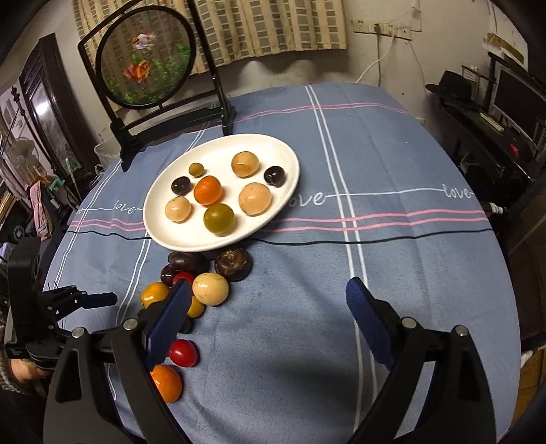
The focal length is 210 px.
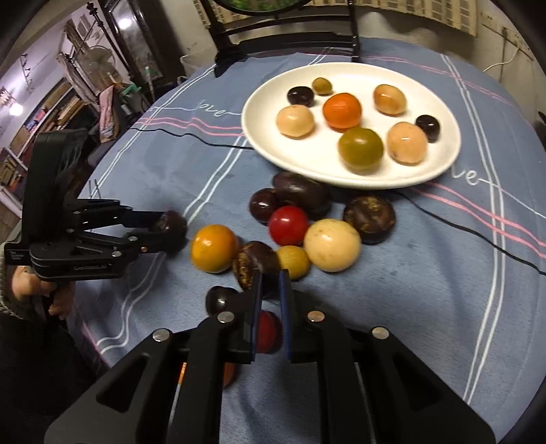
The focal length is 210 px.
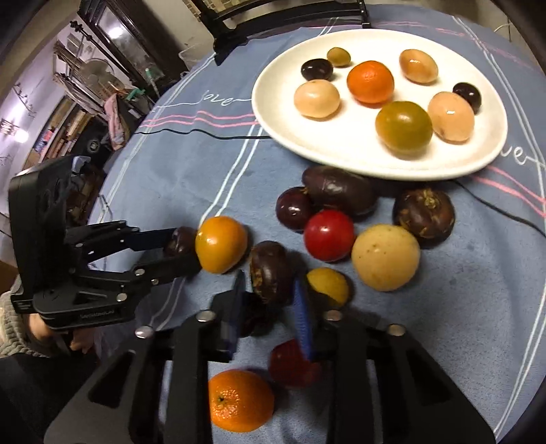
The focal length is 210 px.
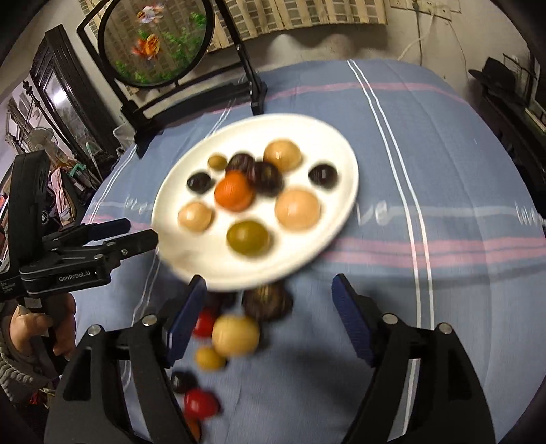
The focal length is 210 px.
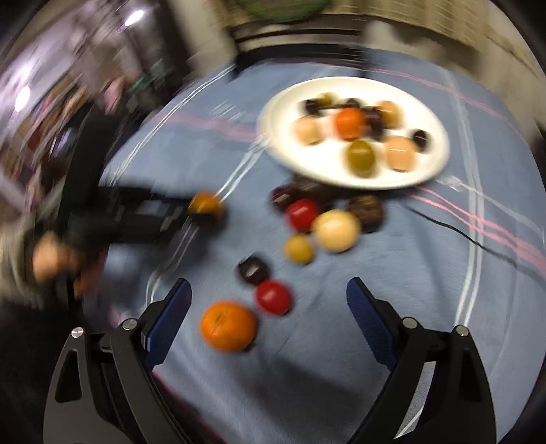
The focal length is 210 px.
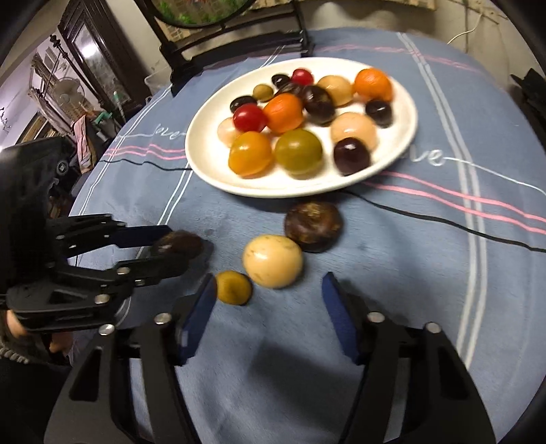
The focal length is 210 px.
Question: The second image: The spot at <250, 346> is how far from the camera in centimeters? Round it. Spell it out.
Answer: Seven centimetres.

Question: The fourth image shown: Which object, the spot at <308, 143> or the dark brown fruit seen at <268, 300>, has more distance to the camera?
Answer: The spot at <308, 143>.

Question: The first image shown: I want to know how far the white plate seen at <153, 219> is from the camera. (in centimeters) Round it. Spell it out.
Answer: Thirty centimetres.

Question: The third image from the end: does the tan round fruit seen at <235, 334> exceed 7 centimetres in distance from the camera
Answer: Yep.

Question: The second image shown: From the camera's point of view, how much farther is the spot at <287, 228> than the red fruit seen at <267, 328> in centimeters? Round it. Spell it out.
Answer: Three centimetres.

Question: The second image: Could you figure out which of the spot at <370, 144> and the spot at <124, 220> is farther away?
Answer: The spot at <124, 220>.

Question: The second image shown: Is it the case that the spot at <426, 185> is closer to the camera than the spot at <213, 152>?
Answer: Yep.

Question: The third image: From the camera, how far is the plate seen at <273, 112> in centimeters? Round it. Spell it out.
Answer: Seventeen centimetres.

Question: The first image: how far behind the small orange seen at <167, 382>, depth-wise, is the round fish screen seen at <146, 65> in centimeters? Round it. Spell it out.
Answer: Twenty centimetres.

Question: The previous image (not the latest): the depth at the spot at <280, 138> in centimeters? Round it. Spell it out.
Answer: Twenty-six centimetres.

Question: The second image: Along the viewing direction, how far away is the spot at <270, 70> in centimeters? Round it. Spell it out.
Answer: Thirty-five centimetres.

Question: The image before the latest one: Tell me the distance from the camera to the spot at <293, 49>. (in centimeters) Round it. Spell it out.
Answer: Forty centimetres.

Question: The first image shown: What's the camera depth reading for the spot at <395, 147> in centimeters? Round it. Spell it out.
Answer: Thirty centimetres.

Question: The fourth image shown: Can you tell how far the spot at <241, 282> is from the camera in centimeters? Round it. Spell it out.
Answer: Sixteen centimetres.

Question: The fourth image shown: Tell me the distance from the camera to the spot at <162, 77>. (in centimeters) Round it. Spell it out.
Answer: Thirty-five centimetres.

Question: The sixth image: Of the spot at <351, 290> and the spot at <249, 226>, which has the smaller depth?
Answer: The spot at <351, 290>.

